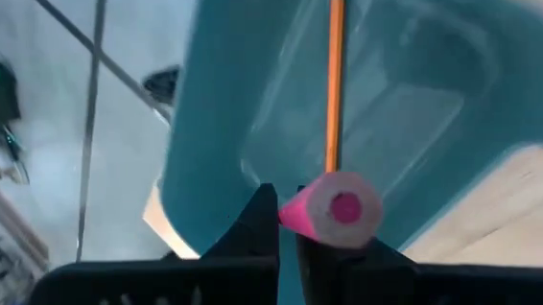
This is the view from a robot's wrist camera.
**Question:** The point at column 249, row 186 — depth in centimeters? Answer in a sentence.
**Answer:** The point at column 249, row 186 has a depth from the camera of 25.7 centimetres.

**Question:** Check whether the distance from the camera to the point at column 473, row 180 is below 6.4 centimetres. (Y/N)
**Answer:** N

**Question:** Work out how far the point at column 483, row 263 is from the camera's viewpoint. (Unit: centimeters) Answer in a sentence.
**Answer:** Along the camera's viewing axis, the point at column 483, row 263 is 19.7 centimetres out.

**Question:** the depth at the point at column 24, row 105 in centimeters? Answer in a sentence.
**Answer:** Relative to the camera, the point at column 24, row 105 sits at a depth of 247.3 centimetres.

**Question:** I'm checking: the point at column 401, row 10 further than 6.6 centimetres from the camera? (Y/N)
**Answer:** Y

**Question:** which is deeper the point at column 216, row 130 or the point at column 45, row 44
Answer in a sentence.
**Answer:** Between the point at column 216, row 130 and the point at column 45, row 44, the one lying at greater depth is the point at column 45, row 44.

